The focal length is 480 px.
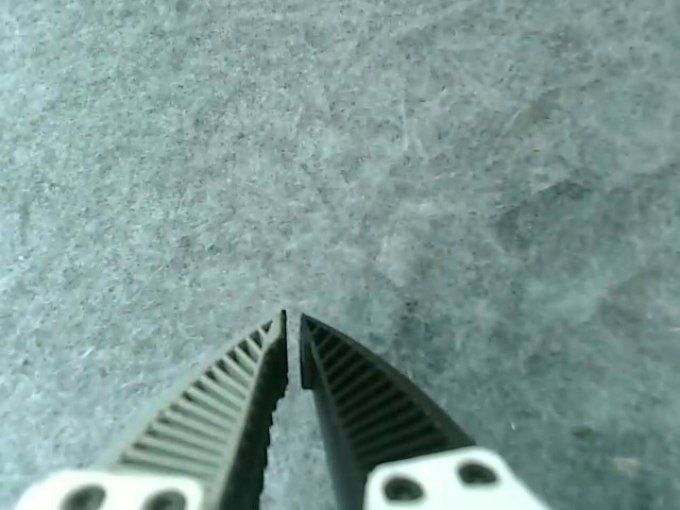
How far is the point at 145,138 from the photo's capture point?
0.191 m

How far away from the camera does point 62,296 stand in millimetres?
174

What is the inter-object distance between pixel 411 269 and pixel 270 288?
0.049 m

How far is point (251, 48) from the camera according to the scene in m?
0.198

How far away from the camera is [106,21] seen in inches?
8.41

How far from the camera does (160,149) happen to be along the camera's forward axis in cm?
18.9

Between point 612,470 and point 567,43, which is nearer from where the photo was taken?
point 612,470

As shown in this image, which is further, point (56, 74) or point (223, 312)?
point (56, 74)

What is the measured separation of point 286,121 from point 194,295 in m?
0.074

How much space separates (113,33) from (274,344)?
17.5cm

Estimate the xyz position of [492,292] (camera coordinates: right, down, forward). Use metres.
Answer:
(0.050, 0.011, 0.156)

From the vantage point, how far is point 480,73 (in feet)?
0.595

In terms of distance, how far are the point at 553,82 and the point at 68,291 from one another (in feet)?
0.632

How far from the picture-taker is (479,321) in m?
0.154

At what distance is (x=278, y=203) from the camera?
17.5 cm

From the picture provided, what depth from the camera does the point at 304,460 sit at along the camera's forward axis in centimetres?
14.7

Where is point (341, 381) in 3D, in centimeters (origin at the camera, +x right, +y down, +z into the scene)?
(0.0, 2.6, 10.2)

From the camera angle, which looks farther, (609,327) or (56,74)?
(56,74)

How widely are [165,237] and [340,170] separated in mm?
69

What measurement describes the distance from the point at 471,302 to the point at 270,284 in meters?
0.068

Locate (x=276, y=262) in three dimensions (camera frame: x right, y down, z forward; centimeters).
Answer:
(-2.2, 0.2, 16.8)
